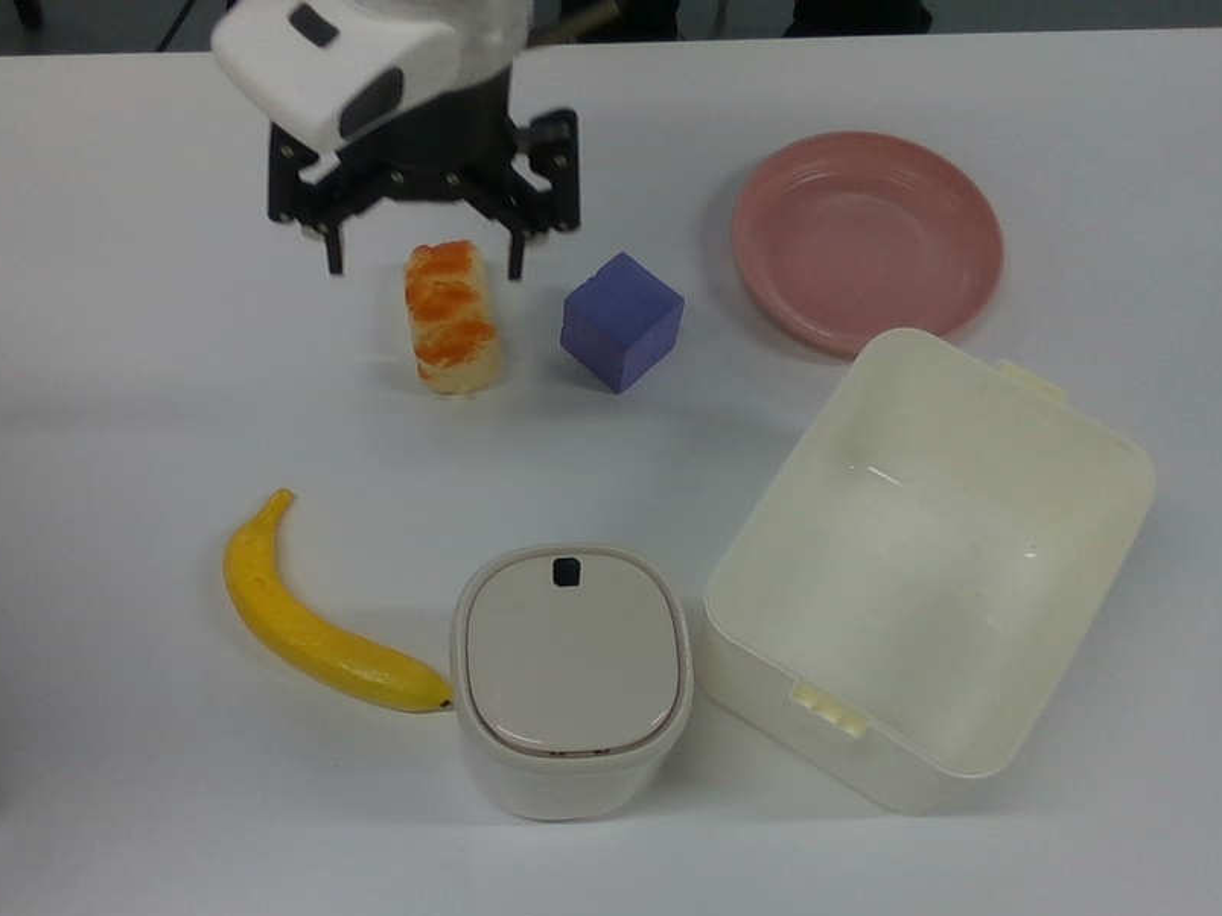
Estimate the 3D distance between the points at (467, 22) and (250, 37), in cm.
8.2
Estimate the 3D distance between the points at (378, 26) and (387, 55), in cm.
1.2
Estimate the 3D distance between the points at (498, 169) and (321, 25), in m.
0.140
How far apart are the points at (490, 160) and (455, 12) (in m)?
0.122
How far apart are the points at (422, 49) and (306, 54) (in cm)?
4.3
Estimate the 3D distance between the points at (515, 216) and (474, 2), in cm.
16.2
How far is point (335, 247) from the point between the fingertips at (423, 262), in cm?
5.0
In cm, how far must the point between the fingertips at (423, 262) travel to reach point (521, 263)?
5.2
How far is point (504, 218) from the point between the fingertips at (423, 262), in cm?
6.8
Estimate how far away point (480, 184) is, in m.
0.636
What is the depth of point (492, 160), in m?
0.626
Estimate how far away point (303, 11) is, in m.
0.512
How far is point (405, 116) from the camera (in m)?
0.566
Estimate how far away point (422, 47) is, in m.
0.512
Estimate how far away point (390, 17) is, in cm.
50.6
